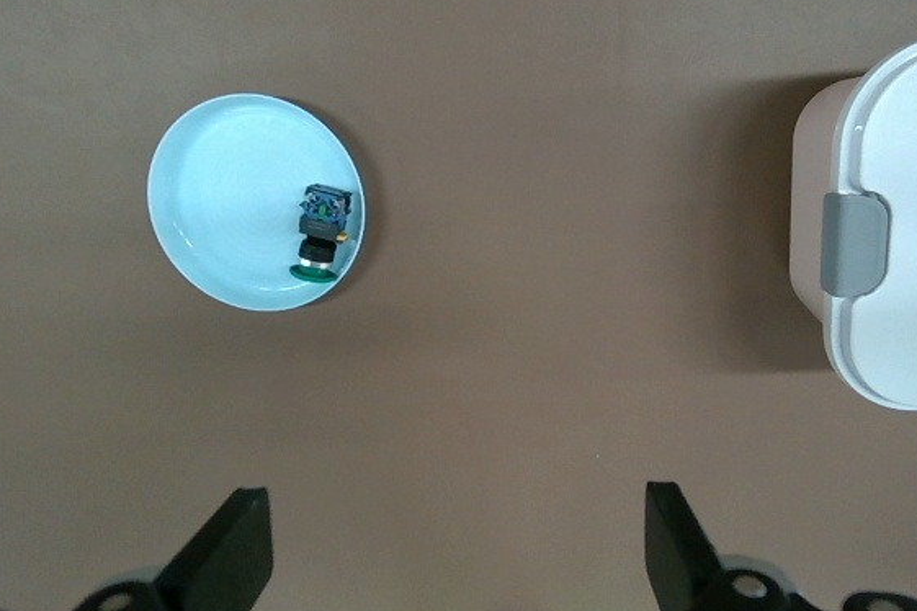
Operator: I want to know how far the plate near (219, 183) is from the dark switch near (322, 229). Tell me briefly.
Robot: I get 111 mm.
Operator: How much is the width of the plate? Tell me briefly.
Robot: Probably around 190 mm.
